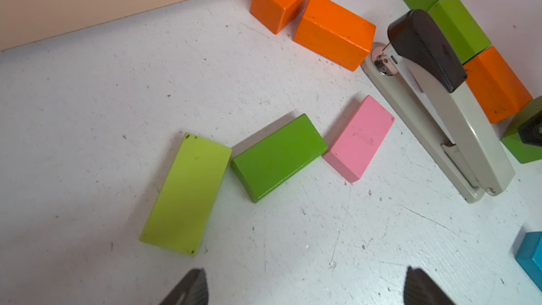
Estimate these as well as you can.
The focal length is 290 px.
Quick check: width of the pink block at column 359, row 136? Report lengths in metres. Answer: approximately 0.029 metres
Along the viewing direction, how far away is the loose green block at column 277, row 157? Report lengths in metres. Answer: approximately 0.188 metres
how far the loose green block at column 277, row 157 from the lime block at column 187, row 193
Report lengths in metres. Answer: approximately 0.056 metres
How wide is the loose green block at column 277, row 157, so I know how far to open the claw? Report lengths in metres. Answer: approximately 0.028 metres
